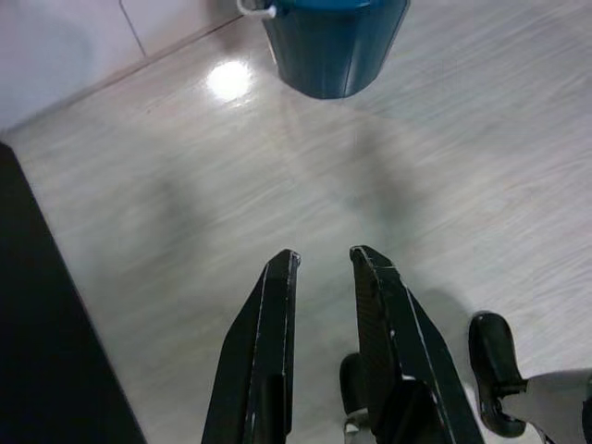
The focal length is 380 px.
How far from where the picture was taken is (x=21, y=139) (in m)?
0.776

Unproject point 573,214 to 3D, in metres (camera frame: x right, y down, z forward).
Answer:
(0.477, -0.011, 0.651)

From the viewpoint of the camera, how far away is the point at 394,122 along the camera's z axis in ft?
2.339

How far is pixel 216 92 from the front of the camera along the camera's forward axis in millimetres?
755

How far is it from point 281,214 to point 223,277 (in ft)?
0.522

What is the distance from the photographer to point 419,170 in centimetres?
69.6

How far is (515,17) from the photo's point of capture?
73.3 centimetres

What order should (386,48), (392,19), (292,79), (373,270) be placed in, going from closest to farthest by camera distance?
(373,270)
(392,19)
(386,48)
(292,79)

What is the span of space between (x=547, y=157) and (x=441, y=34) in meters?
0.308

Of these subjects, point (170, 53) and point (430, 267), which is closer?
point (430, 267)

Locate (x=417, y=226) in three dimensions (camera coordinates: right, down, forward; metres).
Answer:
(0.215, 0.010, 0.685)

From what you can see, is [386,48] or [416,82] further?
[416,82]

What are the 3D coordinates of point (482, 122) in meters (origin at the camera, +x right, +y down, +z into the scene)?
(0.340, -0.182, 0.698)

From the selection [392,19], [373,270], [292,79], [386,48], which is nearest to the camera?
[373,270]

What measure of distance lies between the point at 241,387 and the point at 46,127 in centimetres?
90.8

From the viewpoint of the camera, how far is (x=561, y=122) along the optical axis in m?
0.686

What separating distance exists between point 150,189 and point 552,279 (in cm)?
75.8

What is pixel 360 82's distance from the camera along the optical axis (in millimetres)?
691

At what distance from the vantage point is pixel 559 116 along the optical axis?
0.689 meters

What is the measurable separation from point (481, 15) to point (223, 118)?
21.58 inches

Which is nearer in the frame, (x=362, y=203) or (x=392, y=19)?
(x=392, y=19)

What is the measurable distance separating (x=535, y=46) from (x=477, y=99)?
0.516 feet

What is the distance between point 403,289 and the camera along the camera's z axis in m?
0.085
